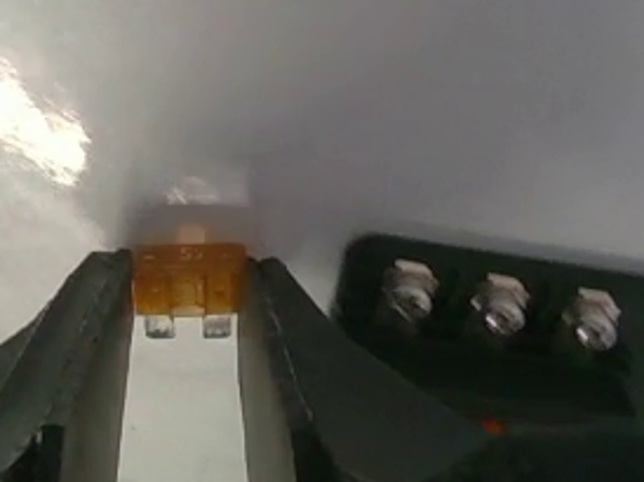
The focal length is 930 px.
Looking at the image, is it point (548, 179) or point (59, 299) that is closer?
point (59, 299)

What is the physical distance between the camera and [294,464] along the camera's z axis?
0.068 metres

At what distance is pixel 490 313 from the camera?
0.503 ft

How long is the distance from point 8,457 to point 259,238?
87 millimetres

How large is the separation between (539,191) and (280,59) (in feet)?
0.152

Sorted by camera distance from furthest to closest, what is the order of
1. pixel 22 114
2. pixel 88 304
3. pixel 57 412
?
1. pixel 22 114
2. pixel 88 304
3. pixel 57 412

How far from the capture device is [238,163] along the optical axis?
0.473 feet

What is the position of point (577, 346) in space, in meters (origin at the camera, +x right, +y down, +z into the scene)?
(0.040, 0.017, 0.157)

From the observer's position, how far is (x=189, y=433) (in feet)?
0.573

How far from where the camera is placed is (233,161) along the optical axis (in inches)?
5.67

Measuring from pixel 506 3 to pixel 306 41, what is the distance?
0.094 feet

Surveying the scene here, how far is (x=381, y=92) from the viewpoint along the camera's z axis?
13.9cm

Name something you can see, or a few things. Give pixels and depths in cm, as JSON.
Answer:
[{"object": "black fuse box", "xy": [548, 330], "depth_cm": 15.7}, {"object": "small orange fuse", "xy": [189, 280], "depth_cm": 15.0}]

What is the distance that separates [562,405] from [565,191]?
0.033 meters

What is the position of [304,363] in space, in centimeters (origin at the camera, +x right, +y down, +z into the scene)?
(-0.2, 1.3, 9.9)

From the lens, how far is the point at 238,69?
13.5 cm

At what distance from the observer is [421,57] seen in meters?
0.136

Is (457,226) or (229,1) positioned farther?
(457,226)
